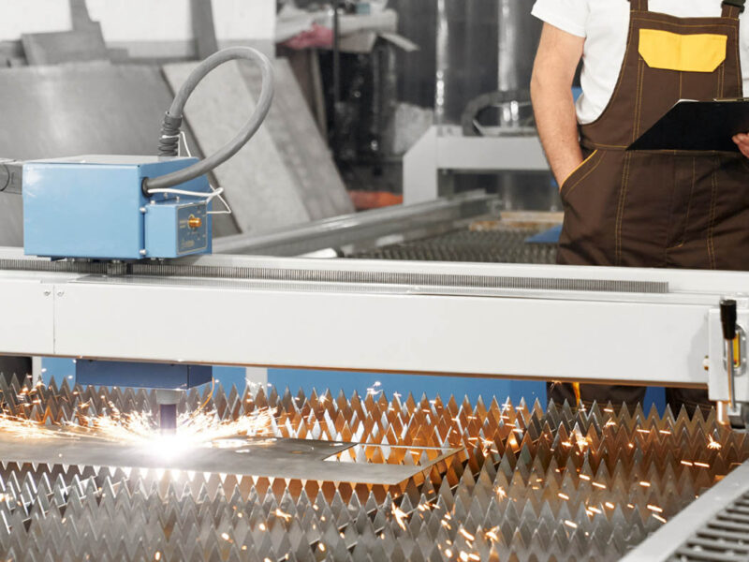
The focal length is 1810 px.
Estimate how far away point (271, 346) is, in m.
3.307
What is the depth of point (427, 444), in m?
3.503
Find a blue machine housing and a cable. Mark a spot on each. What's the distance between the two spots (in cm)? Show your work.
Blue machine housing: pixel (110, 210), depth ~ 341.5 cm
Cable: pixel (179, 109), depth ~ 357.5 cm
Difference across the image ~ 23.4 cm
Depth difference = 357.5 - 341.5 = 16.0 cm
Total distance = sqrt(difference across the image**2 + depth difference**2) = sqrt(23.4**2 + 16.0**2) = 28.3 cm
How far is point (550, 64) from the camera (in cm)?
425.1
